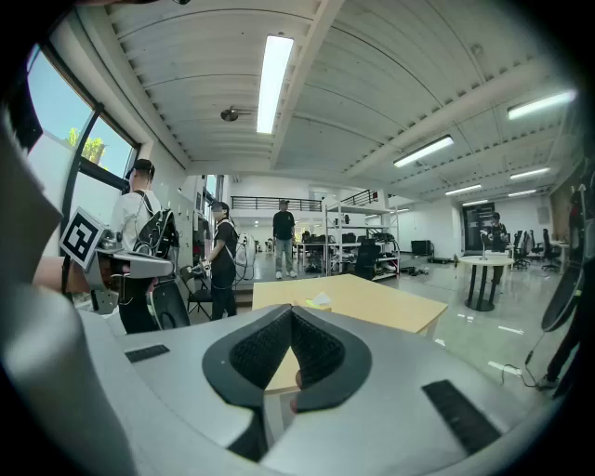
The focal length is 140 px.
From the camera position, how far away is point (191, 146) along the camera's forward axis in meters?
1.920

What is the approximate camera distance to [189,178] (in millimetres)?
2545

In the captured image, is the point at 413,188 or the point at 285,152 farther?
the point at 413,188

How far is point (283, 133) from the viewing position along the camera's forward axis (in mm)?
1712

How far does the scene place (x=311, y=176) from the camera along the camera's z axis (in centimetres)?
304.1

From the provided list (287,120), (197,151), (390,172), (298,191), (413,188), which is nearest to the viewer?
(287,120)

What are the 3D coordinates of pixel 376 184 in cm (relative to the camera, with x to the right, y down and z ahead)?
(237.2, -150.8, 355.3)

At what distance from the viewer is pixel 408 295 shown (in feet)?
2.449

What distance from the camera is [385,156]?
2.130 meters

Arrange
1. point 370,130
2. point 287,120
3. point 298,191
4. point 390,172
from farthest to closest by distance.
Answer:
point 298,191, point 390,172, point 370,130, point 287,120

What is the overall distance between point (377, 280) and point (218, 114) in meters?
4.395

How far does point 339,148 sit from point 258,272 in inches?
129.01

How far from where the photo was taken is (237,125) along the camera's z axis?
1.646 metres

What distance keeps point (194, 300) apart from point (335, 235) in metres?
6.397

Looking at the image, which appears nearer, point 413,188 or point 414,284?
point 414,284

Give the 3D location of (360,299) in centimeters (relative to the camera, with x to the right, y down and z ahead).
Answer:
(42.3, 40.0, 80.8)

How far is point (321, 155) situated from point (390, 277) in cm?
340.9

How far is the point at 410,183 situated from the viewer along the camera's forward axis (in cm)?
325.5

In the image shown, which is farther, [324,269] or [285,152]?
[324,269]

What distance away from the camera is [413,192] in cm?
392.7

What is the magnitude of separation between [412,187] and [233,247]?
5219 mm

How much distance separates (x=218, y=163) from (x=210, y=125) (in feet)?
3.368

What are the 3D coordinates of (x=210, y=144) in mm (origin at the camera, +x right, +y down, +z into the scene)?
(-1452, -1617, 1983)
